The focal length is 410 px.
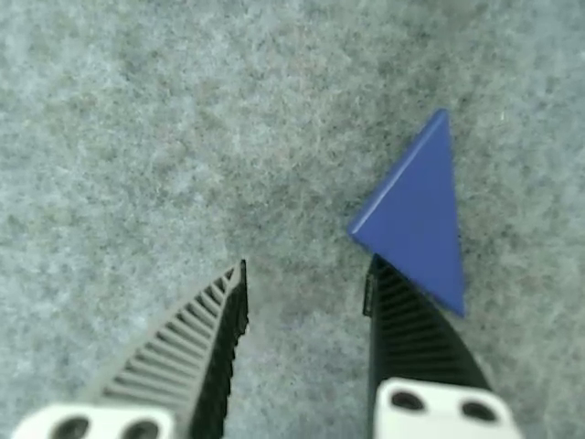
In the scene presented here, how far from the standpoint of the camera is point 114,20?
12.3 cm

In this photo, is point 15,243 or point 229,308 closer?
point 229,308

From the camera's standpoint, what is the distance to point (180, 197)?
13.1 centimetres

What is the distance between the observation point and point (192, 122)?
129 mm

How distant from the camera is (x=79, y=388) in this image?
0.136 metres

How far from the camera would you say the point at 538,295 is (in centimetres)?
14.8

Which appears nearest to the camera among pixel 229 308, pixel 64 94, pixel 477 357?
pixel 229 308

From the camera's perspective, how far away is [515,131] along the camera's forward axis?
140 millimetres

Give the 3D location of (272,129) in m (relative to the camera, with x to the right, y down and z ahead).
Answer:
(-0.006, -0.029, 0.133)

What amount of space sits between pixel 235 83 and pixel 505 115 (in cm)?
9.0

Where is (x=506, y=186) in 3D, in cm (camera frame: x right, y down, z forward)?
(7.4, -1.2, 14.2)

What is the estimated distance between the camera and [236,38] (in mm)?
128

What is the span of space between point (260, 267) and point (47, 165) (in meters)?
0.072

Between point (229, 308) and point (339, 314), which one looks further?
point (339, 314)

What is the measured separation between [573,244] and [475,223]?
0.038 meters

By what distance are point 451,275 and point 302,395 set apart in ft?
0.214

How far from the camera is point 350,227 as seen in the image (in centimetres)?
13.3

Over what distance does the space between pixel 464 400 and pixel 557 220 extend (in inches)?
3.99

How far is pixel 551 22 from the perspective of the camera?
13.6 cm

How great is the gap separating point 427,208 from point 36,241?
122 mm

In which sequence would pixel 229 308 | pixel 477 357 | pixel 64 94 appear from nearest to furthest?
pixel 229 308 < pixel 64 94 < pixel 477 357

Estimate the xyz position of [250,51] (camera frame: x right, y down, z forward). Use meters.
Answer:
(-0.013, -0.053, 0.129)

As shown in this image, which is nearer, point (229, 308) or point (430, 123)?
point (229, 308)
